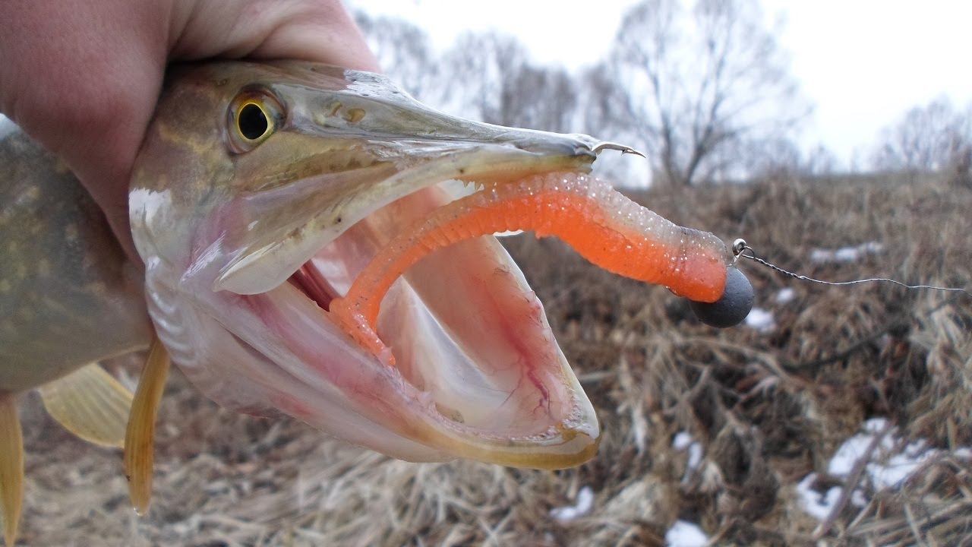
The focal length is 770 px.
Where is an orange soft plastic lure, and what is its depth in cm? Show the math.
Pixel: (547, 216)
Opposite edges: (330, 304), (715, 236)
Apparent size = sqrt((715 - 330)^2 + (304 - 236)^2) = 391 px
True size ≈ 7.5 cm
Depth = focal length * true size / apparent size = 770 * 7.5 / 391 = 14.8 cm
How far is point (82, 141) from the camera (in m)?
0.184
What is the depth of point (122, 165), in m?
0.194
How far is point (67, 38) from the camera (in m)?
0.173
